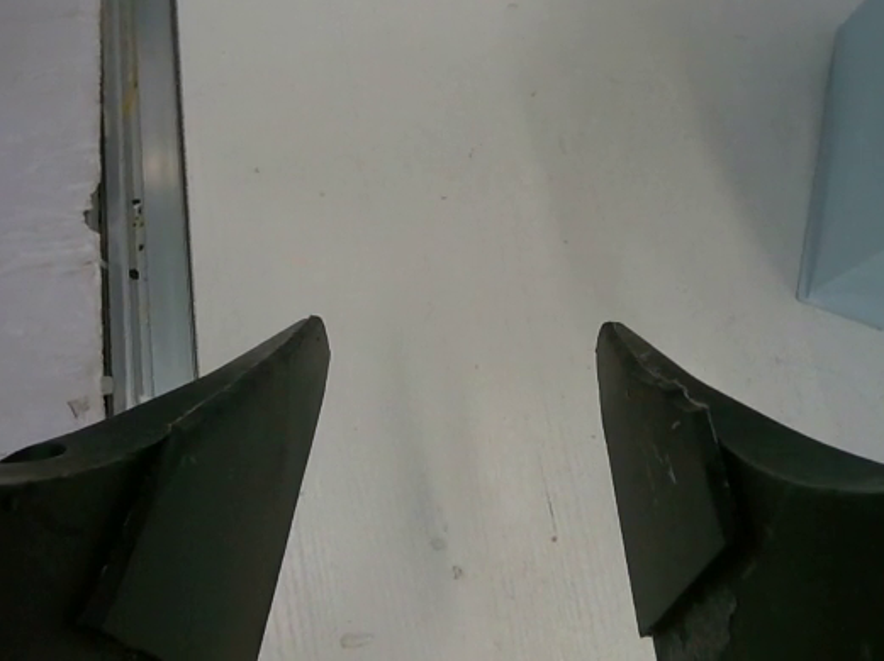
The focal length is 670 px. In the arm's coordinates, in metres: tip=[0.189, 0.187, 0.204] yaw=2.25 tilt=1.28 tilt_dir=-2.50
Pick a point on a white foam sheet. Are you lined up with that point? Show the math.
White foam sheet: pixel (22, 29)
Spot straight below the gripper: (418, 445)
Gap right in the image: about -0.235 m
Gap up in the image: about 0.220 m
Image right, in the arm's axes = (cos(yaw), sin(yaw)) = (cos(2.25), sin(2.25)) = (-0.628, 0.778)
Image up, in the arm's axes = (-sin(yaw), cos(yaw)) = (-0.778, -0.628)
Move = gap right * image right + gap up * image up = -0.235 * (-0.628, 0.778) + 0.220 * (-0.778, -0.628) = (-0.024, -0.321) m
Target = tip + move = (0.189, 0.187) + (-0.024, -0.321) = (0.165, -0.134) m
Length of the move = sqrt((-0.024)^2 + (-0.321)^2) = 0.322 m
Lined up (within 0.02 m)? 0.322 >= 0.02, so no
